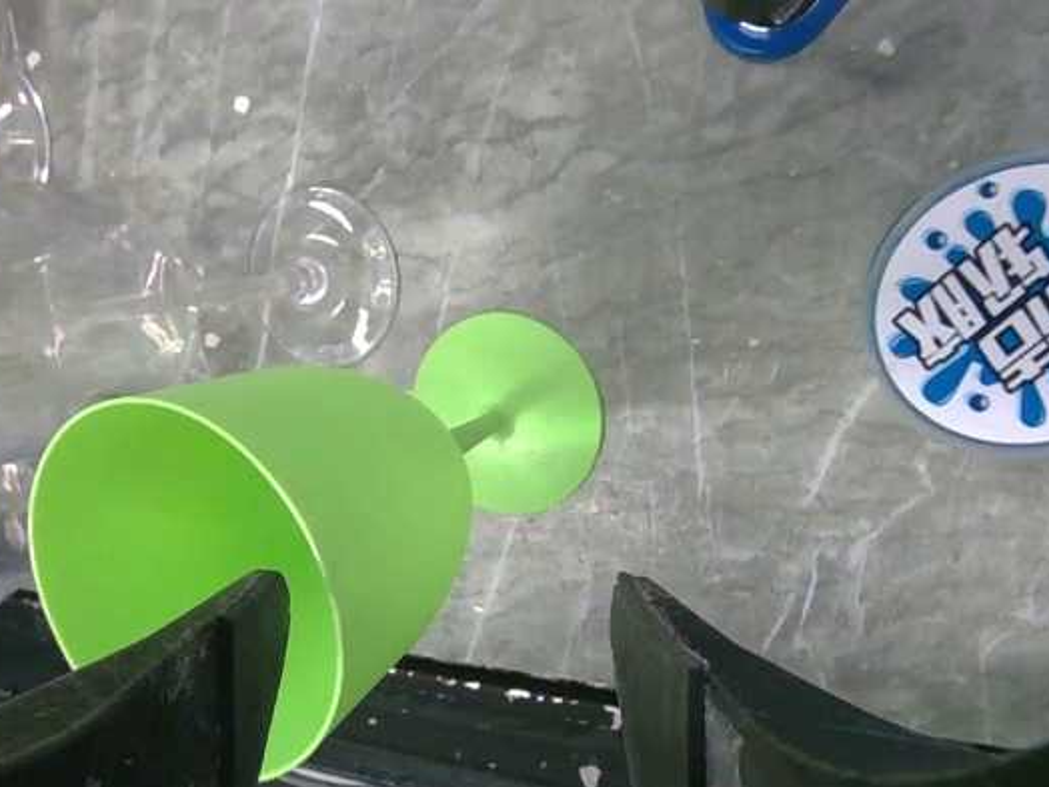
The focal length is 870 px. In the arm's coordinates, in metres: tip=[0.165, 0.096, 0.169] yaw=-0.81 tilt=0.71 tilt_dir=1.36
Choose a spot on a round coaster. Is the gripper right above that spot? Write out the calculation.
Round coaster: at (1041, 301)
Spot straight below the gripper: (678, 401)
Gap right in the picture ≈ 0.090 m
Gap up in the picture ≈ 0.044 m
Picture right, in the arm's axes = (cos(yaw), sin(yaw)) = (cos(-0.81), sin(-0.81)) = (0.689, -0.724)
Picture up, in the arm's axes = (-sin(yaw), cos(yaw)) = (0.724, 0.689)
Move = gap right · picture right + gap up · picture up = 0.090 · (0.689, -0.724) + 0.044 · (0.724, 0.689) = (0.094, -0.035) m
Goal = tip + move = (0.165, 0.096) + (0.094, -0.035) = (0.259, 0.061) m
Distance to move = √(0.094² + (-0.035)²) = 0.100 m
Lined up (within 0.02 m)? 0.100 ≥ 0.02, so no
